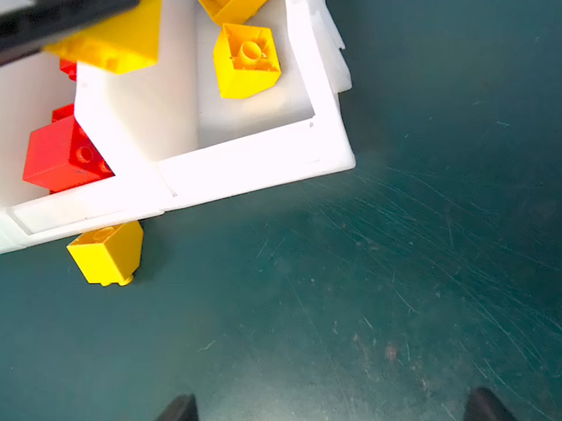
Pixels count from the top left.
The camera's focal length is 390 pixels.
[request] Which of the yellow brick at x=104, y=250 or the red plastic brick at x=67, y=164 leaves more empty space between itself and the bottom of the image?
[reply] The red plastic brick.
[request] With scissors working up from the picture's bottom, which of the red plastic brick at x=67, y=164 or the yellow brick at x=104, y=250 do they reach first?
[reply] The yellow brick.
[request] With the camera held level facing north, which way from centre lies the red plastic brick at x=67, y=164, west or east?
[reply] West.
